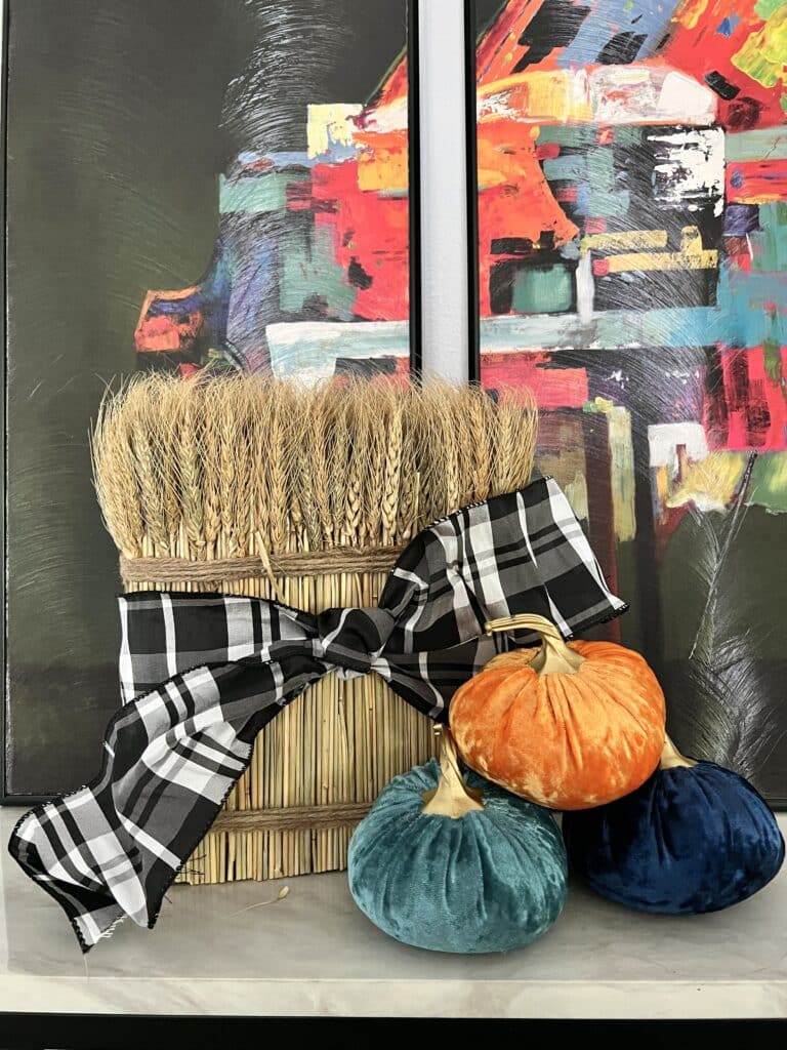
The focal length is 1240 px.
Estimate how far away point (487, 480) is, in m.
0.818
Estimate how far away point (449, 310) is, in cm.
97.6
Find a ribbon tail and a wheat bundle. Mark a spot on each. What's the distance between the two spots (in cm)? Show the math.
Ribbon tail: at (154, 791), depth ≈ 76.0 cm
Wheat bundle: at (306, 556), depth ≈ 80.2 cm
Gap across the image ≈ 17.0 cm
Depth gap = 80.2 − 76.0 = 4.2 cm
Straight-line distance = √(gap across the image² + depth gap²) = √(17.0² + 4.2²) = 17.5 cm
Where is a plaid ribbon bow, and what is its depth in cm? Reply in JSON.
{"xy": [274, 662], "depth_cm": 77.8}
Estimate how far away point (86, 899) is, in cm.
74.4
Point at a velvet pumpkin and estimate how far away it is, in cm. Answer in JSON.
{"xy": [457, 863], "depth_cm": 69.8}
